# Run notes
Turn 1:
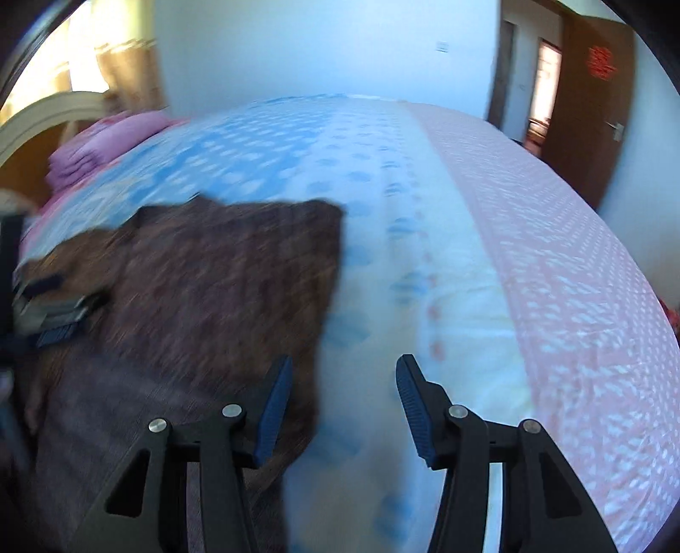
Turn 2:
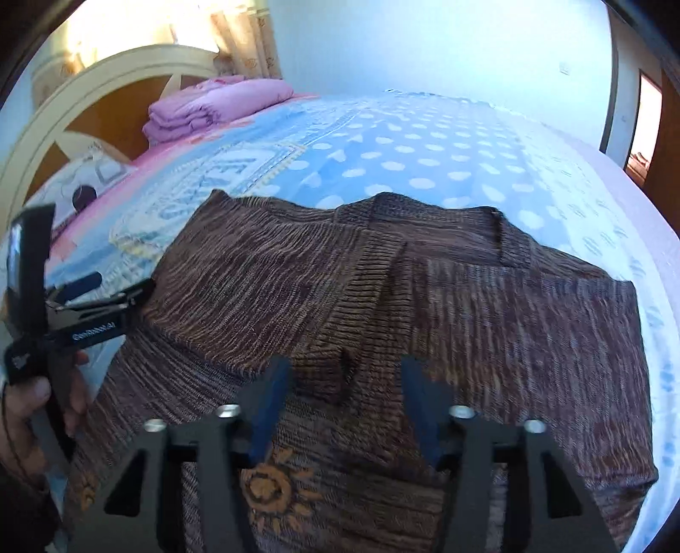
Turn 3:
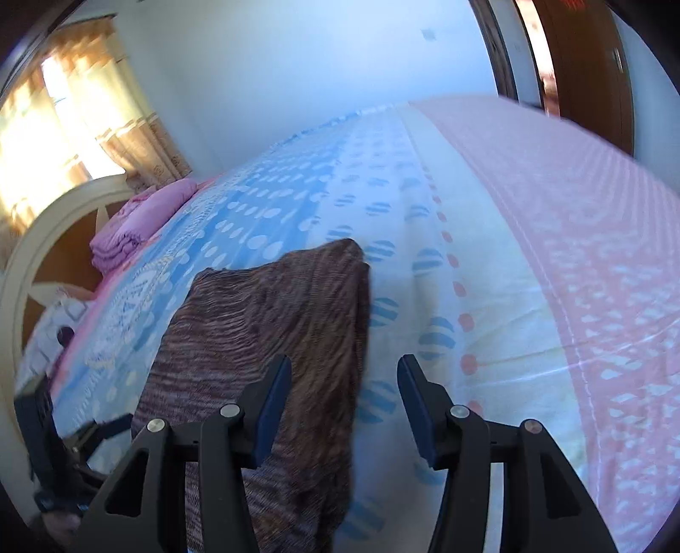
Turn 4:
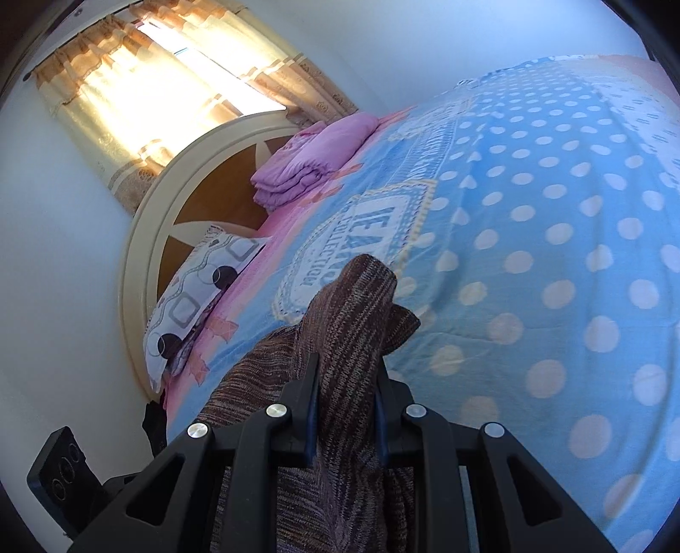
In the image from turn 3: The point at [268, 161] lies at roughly 80.8 cm from the camera.
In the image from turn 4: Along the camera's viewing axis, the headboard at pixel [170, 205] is 89.4 cm out.
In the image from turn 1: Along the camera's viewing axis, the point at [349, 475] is 11.1 cm out.
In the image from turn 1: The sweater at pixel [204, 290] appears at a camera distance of 18.2 cm.
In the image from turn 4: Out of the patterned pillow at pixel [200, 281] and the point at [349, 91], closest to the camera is the patterned pillow at pixel [200, 281].
